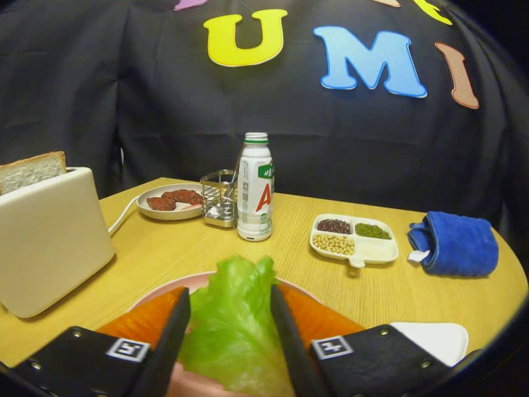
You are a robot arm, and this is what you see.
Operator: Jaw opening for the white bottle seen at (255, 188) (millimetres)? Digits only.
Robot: 57
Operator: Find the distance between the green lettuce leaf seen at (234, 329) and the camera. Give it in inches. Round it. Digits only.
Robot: 4
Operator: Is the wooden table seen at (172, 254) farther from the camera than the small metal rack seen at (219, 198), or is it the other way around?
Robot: small metal rack
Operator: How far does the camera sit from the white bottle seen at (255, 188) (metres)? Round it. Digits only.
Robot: 0.33
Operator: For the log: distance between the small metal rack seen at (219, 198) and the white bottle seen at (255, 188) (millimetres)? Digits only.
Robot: 93
